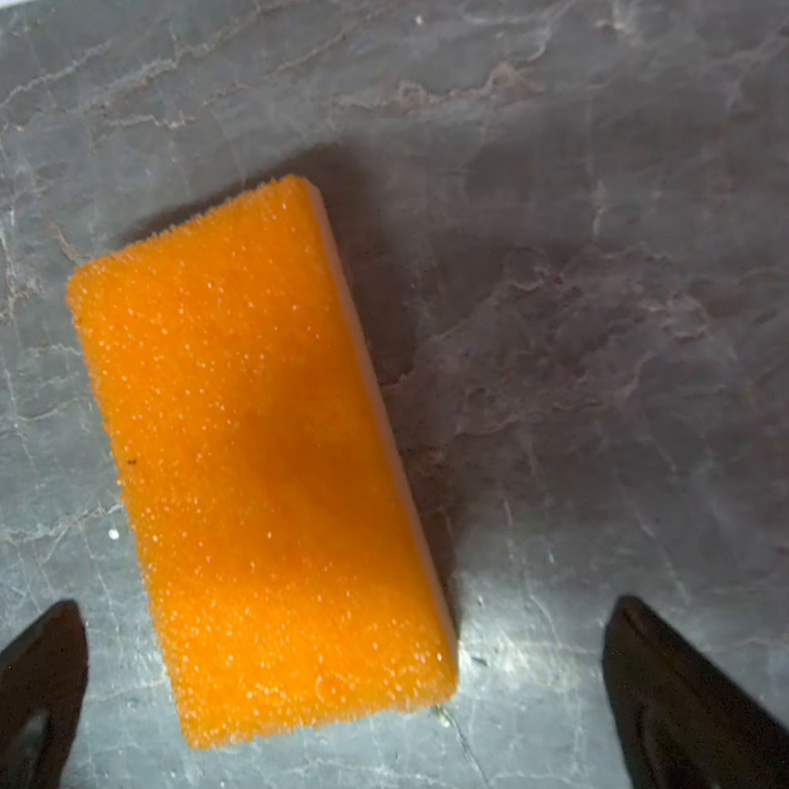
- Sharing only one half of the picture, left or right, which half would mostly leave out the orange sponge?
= right
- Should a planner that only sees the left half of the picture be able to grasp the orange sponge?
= yes
